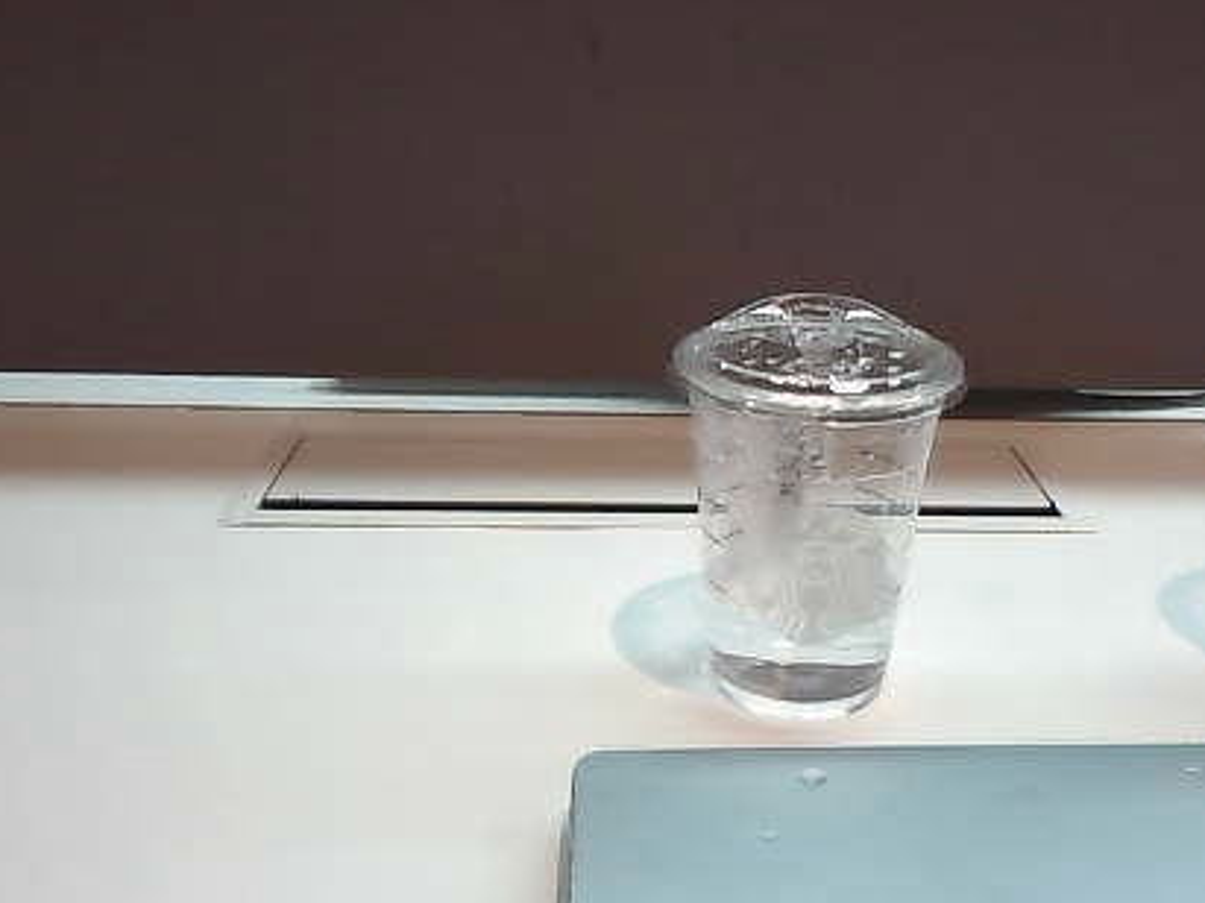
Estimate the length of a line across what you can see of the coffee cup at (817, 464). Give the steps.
Physical span ≈ 14.6 cm
Opposite edges: (817, 294), (817, 716)
Apparent span = 716 - 294 = 422 px
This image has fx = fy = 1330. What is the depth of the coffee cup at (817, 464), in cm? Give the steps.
Depth = focal length × physical span / apparent span = 1330 × 14.6 / 422 = 46.0 cm
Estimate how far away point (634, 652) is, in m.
0.501
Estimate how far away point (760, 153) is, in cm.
67.9
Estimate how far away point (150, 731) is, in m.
0.443
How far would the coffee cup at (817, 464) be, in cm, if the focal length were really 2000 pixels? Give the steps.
Depth = focal length × physical span / apparent span = 2000 × 14.6 / 422 = 69.2 cm
